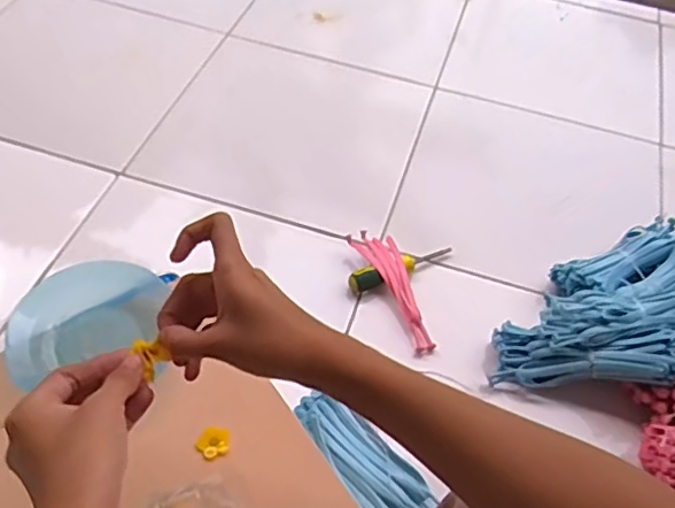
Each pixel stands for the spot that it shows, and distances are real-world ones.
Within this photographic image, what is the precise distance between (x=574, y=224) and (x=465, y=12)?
501 millimetres

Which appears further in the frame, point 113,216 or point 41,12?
point 41,12

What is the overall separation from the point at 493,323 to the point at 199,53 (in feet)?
2.291

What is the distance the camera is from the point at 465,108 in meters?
1.345

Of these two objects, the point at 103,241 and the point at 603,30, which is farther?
the point at 603,30

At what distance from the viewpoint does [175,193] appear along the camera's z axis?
93.6 centimetres

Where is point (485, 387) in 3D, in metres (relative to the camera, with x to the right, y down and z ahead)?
(0.178, 0.161, 0.802)

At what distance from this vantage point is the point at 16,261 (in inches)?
35.11

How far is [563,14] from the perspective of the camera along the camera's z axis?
1.313m

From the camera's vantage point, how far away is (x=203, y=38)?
1179 millimetres

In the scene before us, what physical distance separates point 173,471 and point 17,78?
2.917 feet

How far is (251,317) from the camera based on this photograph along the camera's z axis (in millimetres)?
380

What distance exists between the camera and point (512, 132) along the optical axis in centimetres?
128.4

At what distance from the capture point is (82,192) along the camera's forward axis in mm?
950

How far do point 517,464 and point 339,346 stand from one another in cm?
11.3

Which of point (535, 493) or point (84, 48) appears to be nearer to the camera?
point (535, 493)

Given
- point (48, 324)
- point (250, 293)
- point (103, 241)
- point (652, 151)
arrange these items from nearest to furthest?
point (250, 293) < point (48, 324) < point (103, 241) < point (652, 151)

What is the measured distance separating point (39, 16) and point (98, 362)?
0.976m

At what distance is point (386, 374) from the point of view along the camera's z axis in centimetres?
36.0

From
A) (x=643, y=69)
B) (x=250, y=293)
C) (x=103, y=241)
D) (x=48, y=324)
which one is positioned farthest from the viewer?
(x=643, y=69)

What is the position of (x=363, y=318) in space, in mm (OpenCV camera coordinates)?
(33, 83, 850)

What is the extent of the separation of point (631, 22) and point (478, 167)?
0.399 metres

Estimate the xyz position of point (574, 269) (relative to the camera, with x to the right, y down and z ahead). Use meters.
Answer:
(0.301, 0.020, 0.847)
